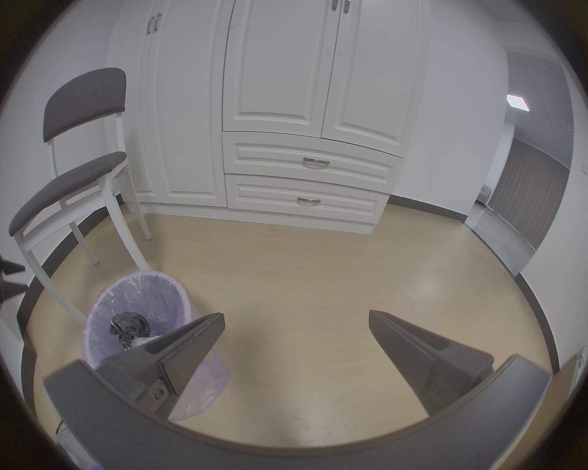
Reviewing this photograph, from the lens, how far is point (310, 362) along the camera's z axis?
352 mm

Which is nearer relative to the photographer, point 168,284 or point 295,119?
point 168,284

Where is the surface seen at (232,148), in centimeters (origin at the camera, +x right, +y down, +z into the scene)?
(-25.3, -36.0, 58.6)

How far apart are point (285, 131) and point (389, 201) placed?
116.9cm

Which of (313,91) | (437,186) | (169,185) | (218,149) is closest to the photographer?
(313,91)

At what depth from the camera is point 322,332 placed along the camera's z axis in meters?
0.424

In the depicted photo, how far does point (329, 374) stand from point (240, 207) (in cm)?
76.0

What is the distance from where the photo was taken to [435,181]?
1.147m

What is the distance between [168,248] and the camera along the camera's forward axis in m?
0.604

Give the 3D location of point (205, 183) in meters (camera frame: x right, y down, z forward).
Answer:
(-0.424, -0.247, 0.683)

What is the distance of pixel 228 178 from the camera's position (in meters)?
0.672

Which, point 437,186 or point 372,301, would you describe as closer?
point 372,301

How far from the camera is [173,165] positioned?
2.017 feet

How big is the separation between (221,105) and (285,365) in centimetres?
89.6

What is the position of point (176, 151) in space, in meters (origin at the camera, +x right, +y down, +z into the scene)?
(-0.541, -0.385, 0.578)

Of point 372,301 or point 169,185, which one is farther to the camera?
point 169,185

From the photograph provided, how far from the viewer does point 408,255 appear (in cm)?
76.1

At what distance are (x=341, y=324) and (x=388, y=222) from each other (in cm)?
86.7

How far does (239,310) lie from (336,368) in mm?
328

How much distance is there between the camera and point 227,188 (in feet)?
2.301

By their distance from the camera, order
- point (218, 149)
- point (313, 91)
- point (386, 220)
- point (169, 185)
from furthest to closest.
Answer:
point (386, 220), point (169, 185), point (218, 149), point (313, 91)

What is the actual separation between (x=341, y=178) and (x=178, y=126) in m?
0.759

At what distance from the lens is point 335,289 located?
1.826 ft
